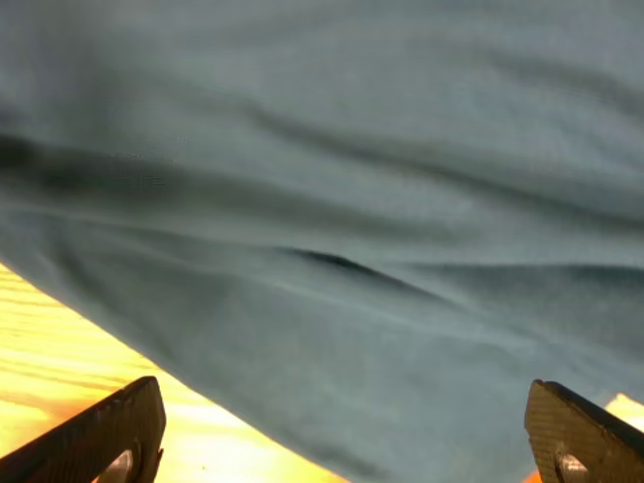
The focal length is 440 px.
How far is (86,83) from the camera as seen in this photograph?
24.1 centimetres

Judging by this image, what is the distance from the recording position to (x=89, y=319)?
0.294 m

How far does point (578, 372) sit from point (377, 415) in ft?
0.393

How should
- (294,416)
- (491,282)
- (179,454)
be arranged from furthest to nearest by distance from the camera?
(179,454)
(294,416)
(491,282)

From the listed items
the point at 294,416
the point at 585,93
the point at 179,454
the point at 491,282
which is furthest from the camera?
the point at 179,454

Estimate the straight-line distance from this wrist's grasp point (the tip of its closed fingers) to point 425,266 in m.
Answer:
0.147

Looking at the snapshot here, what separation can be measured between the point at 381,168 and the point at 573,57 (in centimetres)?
10.0

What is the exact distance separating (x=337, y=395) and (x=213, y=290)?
99 mm

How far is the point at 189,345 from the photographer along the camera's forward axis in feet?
0.928

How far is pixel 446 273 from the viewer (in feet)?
0.756

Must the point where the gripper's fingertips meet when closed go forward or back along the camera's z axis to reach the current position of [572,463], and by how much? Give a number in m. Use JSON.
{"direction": "back", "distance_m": 0.018}

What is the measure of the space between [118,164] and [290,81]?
11.0 cm

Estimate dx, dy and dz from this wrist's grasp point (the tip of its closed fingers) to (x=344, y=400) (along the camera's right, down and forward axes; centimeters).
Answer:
(0.7, 6.5, 17.7)

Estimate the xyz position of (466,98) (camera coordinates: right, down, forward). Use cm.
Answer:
(6.8, -6.7, 20.0)

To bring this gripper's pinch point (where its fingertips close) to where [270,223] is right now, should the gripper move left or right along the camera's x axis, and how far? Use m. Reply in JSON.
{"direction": "left", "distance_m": 0.035}

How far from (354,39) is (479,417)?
0.222 m

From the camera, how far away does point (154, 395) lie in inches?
3.63

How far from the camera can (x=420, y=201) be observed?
221mm

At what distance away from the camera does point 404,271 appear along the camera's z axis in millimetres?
235

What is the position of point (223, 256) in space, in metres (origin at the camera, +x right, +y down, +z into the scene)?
(-0.056, 0.009, 0.257)

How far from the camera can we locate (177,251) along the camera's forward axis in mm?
262

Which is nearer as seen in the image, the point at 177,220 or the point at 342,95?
the point at 342,95

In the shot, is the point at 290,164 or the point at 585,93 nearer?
the point at 585,93

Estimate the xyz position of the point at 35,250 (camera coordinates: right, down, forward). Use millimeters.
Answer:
(-178, 5, 283)

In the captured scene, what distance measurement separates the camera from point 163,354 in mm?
290

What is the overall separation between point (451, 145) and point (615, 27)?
0.084 m

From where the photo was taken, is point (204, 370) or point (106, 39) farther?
point (204, 370)
